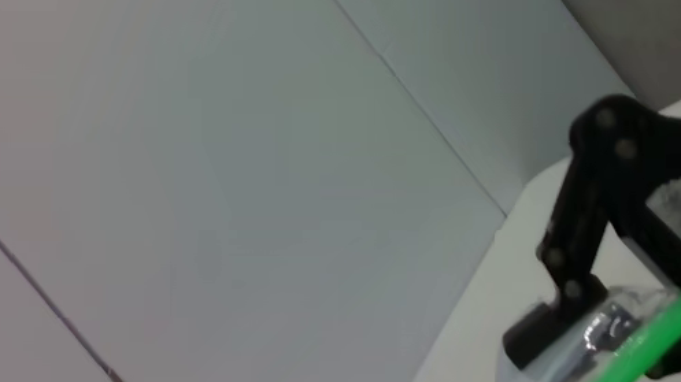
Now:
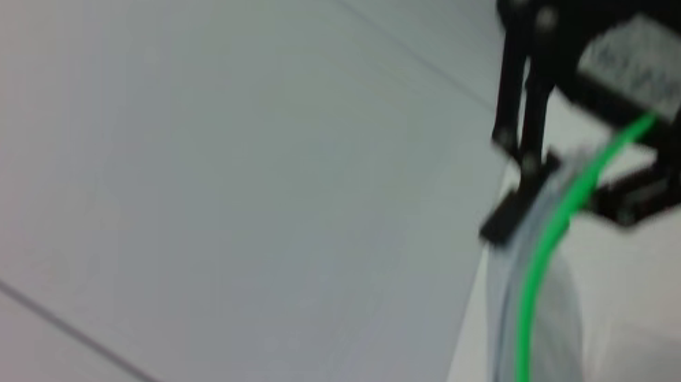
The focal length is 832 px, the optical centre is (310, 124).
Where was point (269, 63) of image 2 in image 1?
[293, 86]
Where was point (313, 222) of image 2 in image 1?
[294, 248]
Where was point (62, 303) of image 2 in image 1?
[39, 253]
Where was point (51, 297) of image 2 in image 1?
[30, 245]
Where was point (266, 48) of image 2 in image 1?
[294, 71]
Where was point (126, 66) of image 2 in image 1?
[161, 48]
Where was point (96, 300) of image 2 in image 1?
[72, 260]
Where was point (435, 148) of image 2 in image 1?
[425, 213]
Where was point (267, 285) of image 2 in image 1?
[235, 295]
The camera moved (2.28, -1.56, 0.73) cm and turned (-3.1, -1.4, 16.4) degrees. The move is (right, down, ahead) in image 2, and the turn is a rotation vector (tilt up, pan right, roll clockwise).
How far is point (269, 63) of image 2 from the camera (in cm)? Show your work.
In image 1: (293, 86)
Lens distortion: small
With the camera's turn undone = (293, 86) rotated by (3.1, 1.4, -16.4) degrees = (297, 45)
Shift in x = 297 − 269 = 28 px
Pixels from centre = 297 − 310 = -13 px
Depth = (focal length × move right − pixels from centre × move ahead) ÷ shift = (832 × 2.28 − (-13) × 0.73) ÷ 28 = (1896.96 − (-9.49)) ÷ 28 = 1906.45 ÷ 28 = 68.1 cm
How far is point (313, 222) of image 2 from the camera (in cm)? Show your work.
In image 1: (294, 248)
Lens distortion: small
With the camera's turn undone = (294, 248) rotated by (3.1, 1.4, -16.4) degrees = (343, 200)
Shift in x = 343 − 313 = 30 px
Pixels from centre = 343 − 310 = 33 px
Depth = (focal length × move right − pixels from centre × move ahead) ÷ shift = (832 × 2.28 − 33 × 0.73) ÷ 30 = (1896.96 − 24.09) ÷ 30 = 1872.87 ÷ 30 = 62.4 cm
